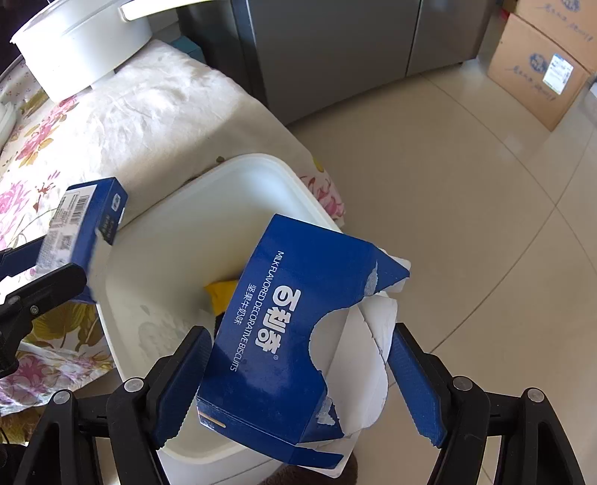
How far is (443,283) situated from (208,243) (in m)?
0.40

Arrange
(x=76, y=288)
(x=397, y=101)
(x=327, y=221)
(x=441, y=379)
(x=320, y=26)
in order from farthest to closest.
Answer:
1. (x=397, y=101)
2. (x=320, y=26)
3. (x=327, y=221)
4. (x=76, y=288)
5. (x=441, y=379)

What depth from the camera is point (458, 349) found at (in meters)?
0.41

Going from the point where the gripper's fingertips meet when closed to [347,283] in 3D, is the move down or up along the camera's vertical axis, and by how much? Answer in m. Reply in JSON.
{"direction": "up", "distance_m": 0.024}

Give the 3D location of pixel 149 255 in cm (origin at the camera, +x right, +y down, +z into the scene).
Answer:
(-16.2, 0.5, 26.5)

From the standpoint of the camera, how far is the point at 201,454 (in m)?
0.16

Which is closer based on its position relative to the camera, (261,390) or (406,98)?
(261,390)

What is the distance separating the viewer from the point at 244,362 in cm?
9.8

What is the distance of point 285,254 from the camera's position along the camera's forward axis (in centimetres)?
11.2

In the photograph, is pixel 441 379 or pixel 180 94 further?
pixel 180 94

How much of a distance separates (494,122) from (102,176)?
935 millimetres

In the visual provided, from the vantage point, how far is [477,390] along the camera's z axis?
0.06 metres

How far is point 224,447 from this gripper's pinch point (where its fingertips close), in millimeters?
127

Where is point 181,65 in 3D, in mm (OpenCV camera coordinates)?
(-146, -229, 259)

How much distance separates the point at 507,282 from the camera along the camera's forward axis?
0.45 m

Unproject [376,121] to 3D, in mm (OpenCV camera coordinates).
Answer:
(186, -313, 595)

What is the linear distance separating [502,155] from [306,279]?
2.527 feet

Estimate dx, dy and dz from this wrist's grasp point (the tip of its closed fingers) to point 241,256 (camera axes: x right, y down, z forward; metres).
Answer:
(-0.086, -0.029, 0.265)

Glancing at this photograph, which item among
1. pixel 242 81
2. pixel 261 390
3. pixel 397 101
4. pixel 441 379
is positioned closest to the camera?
pixel 441 379

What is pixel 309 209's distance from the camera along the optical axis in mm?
228

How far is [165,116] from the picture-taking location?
8.44 inches

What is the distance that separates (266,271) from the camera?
0.11 m

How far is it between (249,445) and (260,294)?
0.218 feet

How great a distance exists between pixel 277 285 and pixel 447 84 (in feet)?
3.03

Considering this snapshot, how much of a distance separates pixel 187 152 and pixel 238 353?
0.17 metres

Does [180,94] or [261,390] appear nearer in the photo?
[261,390]

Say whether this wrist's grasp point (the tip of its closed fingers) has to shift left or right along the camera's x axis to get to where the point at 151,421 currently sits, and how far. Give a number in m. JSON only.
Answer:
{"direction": "left", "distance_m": 0.043}
